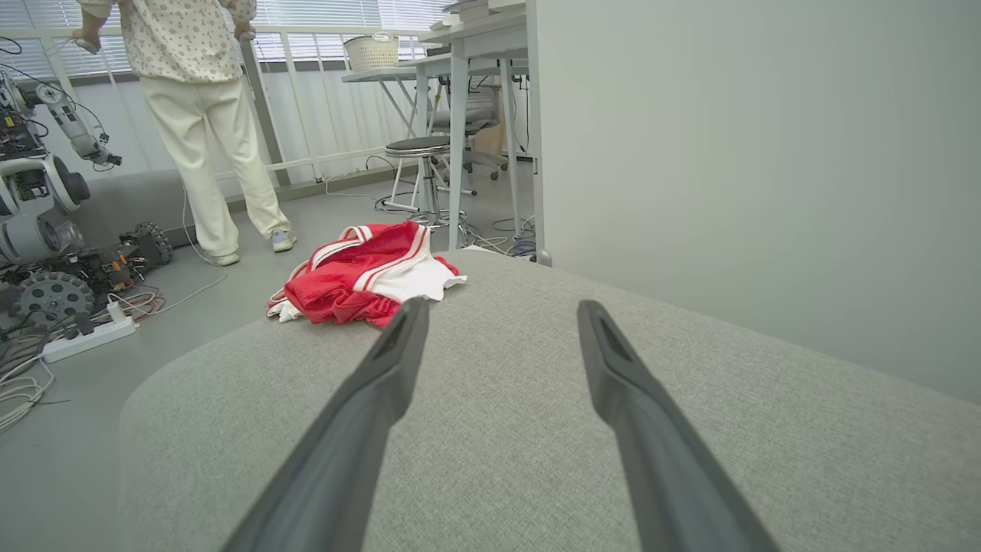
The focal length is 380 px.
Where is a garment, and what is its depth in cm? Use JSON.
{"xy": [359, 272], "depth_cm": 43.3}
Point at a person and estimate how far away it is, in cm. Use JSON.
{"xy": [202, 115], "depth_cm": 150.1}
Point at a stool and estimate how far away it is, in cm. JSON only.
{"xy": [417, 150], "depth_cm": 144.5}
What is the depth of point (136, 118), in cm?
210.4
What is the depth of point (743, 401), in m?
0.271
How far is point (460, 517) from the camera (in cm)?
21.8
